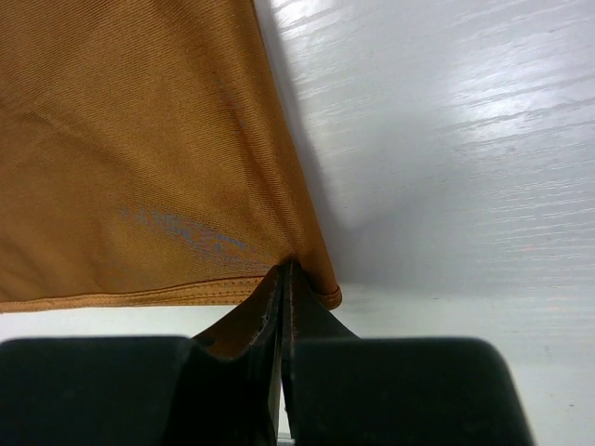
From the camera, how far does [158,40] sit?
11.8cm

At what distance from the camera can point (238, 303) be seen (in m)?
0.168

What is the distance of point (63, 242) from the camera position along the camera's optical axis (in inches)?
7.26

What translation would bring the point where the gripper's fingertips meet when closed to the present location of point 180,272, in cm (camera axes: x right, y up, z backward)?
(-5.0, -0.3, -2.1)

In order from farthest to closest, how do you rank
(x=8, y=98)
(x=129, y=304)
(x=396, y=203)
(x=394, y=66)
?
(x=129, y=304) > (x=8, y=98) > (x=396, y=203) > (x=394, y=66)

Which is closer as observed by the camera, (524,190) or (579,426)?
(524,190)

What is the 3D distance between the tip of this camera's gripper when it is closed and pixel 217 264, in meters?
0.033

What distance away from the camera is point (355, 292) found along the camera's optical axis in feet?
0.488

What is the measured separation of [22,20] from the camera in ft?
0.417

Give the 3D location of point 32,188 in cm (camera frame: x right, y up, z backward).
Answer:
(-12.5, 1.8, -16.9)

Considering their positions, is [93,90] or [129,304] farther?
[129,304]

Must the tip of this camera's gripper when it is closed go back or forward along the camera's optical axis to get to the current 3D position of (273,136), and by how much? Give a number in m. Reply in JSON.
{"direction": "back", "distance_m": 0.030}

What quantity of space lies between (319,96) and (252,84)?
21mm

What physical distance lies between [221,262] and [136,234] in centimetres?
4.3

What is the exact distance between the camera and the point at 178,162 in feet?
0.455

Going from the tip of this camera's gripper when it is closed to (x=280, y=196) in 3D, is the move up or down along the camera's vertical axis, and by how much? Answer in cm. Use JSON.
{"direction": "up", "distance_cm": 2.9}

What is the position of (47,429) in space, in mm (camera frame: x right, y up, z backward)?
(-20, -17, -29)

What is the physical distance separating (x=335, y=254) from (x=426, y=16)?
0.272ft

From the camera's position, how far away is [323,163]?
0.410ft

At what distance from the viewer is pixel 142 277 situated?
0.179 m

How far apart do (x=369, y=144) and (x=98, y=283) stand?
0.159 meters

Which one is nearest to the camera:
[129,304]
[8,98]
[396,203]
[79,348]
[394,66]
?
[79,348]

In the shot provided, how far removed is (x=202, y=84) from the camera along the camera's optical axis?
12.1 cm

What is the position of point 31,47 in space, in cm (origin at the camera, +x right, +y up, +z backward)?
(-9.7, 6.4, -13.2)

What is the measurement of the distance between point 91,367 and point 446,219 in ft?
0.376

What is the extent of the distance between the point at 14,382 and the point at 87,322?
20.9 centimetres
